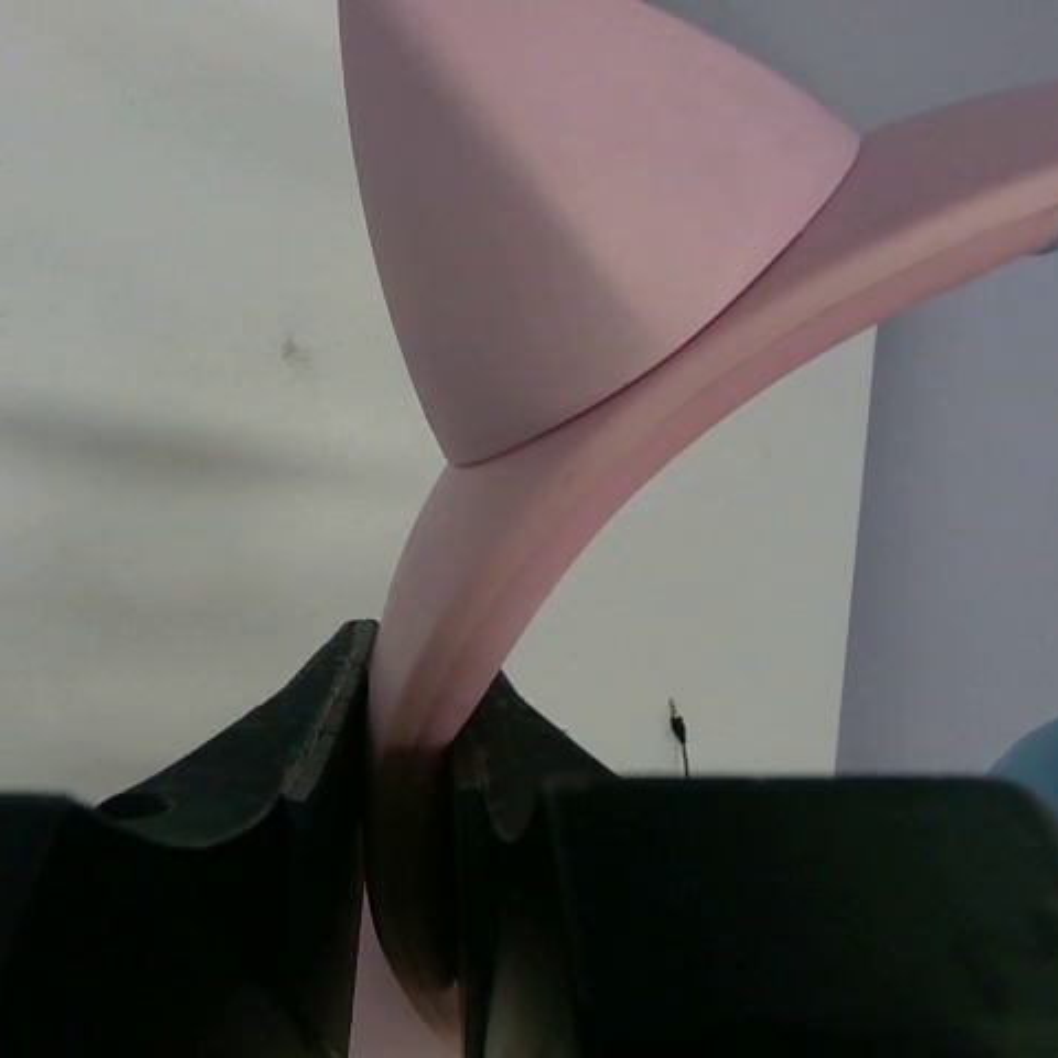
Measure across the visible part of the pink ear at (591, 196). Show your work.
Real size ≈ 5.6 cm
Endpoints: (373, 238), (856, 147)
Apparent size = sqrt((856 - 373)^2 + (238 - 147)^2) = 491 px
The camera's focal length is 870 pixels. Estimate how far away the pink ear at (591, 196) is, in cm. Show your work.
Distance from the camera = focal length * real size / apparent size = 870 * 5.6 / 491 = 9.9 cm
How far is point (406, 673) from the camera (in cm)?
10.2
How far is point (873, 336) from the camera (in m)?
0.823
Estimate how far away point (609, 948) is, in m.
0.032
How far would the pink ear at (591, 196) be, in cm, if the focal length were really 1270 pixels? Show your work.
Distance from the camera = focal length * real size / apparent size = 1270 * 5.6 / 491 = 14.5 cm
